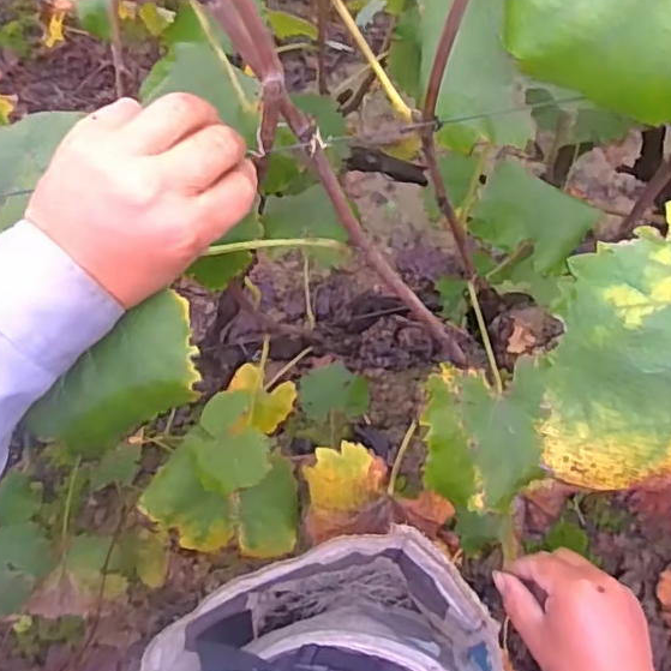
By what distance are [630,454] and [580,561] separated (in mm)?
192

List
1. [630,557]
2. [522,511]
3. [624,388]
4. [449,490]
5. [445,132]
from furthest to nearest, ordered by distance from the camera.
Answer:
[630,557], [522,511], [449,490], [445,132], [624,388]

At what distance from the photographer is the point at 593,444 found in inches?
13.25

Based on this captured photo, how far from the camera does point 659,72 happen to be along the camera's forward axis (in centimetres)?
36.1

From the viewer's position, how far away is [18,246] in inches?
13.83

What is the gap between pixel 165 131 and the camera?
0.336 meters

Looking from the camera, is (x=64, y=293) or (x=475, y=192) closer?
(x=64, y=293)

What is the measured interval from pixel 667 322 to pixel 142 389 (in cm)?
29.4

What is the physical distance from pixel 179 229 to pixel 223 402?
0.361 m

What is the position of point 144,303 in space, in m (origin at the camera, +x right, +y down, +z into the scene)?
(-0.111, -0.019, 0.394)

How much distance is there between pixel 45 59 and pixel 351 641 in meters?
2.429

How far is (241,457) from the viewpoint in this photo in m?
0.661

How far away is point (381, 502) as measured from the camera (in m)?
0.678

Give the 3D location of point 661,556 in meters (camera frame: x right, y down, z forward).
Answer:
(0.652, 0.441, 1.317)

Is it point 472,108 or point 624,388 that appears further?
point 472,108

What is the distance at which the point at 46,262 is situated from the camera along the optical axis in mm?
348

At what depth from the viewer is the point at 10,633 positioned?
129.1 cm

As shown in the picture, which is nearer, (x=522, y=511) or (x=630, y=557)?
(x=522, y=511)

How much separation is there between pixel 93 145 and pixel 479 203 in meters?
0.417

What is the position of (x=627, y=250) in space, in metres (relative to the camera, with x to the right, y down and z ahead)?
(0.145, -0.042, 0.330)

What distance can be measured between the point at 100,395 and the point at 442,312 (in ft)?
1.573

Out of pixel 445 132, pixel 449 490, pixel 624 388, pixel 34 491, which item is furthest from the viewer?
pixel 34 491

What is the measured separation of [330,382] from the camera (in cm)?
107.3
